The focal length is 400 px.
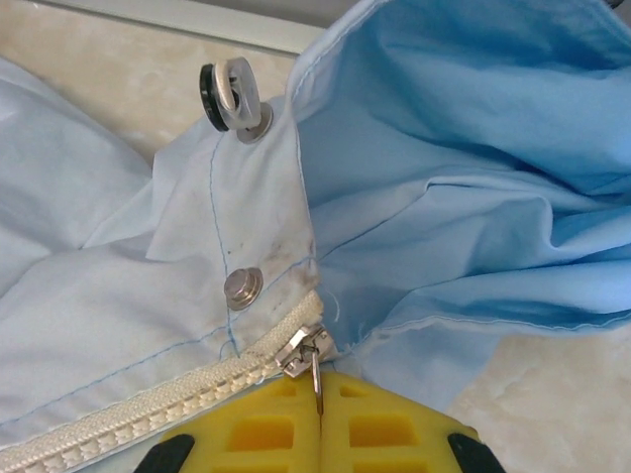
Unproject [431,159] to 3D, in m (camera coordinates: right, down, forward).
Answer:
(0.060, -0.040, 0.207)

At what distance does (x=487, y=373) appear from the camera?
22.1 cm

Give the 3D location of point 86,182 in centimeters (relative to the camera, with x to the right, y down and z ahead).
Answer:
(-13.0, -3.1, 22.4)

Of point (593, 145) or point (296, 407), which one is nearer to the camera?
point (296, 407)

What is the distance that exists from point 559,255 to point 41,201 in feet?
0.88

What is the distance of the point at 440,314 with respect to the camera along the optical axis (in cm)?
19.0

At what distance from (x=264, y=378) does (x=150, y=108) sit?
205mm

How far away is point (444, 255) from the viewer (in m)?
0.19

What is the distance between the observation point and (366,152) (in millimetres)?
209

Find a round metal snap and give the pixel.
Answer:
(241,287)

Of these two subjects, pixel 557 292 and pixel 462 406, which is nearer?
pixel 557 292

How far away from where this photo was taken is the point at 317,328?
8.8cm

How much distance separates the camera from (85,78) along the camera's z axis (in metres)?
0.24

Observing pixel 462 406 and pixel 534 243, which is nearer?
pixel 534 243

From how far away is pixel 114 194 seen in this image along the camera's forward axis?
8.71 inches

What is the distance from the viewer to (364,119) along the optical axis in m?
0.21

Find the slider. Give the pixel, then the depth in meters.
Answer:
(299, 350), 0.086 meters

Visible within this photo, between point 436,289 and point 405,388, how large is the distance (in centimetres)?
5.2

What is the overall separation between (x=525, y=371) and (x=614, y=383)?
5.2 cm
